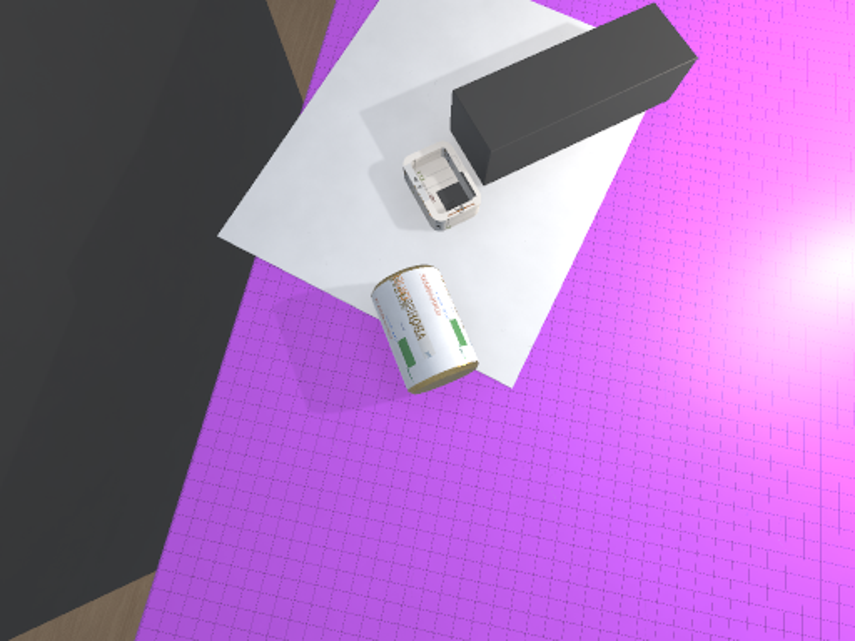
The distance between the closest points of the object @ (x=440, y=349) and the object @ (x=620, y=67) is 0.129m.
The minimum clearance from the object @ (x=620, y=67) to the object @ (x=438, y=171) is 0.017m.
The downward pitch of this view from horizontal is 76 degrees.
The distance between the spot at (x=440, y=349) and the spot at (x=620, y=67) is 0.366m.
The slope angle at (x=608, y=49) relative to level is 0 degrees.
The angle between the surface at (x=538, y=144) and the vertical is 0 degrees.
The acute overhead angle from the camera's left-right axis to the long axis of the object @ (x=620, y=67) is 27 degrees.
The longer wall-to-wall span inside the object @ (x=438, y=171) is 0.073m.
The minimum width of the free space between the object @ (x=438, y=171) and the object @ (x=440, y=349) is 0.060m.
